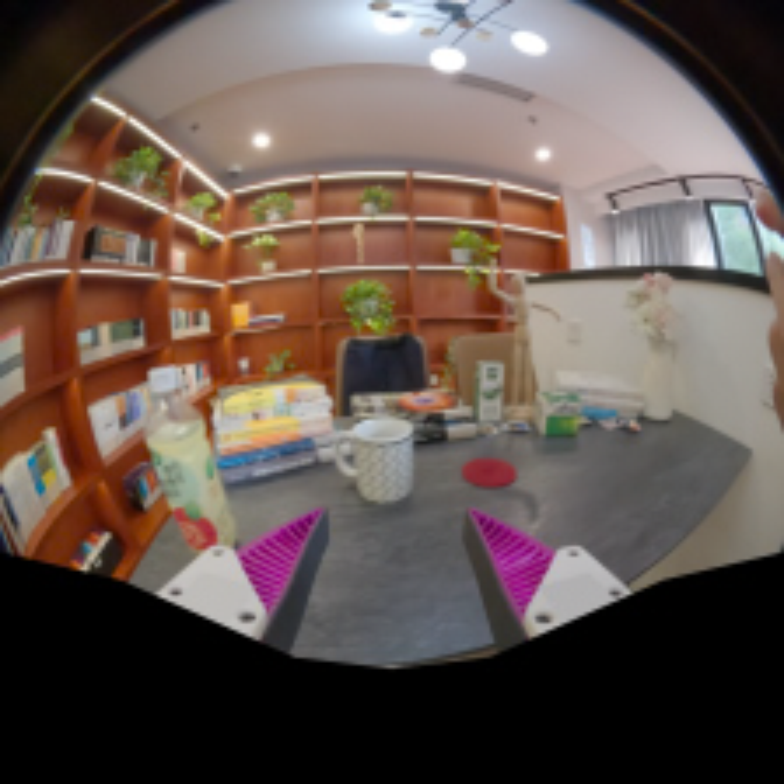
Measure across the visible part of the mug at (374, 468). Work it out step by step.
Physical size ≈ 10.8 cm
Edges: (374, 421), (374, 498)
Size in the image = 498 − 421 = 77 px
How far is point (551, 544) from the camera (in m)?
0.279
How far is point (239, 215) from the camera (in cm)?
220.7
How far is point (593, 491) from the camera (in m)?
0.358
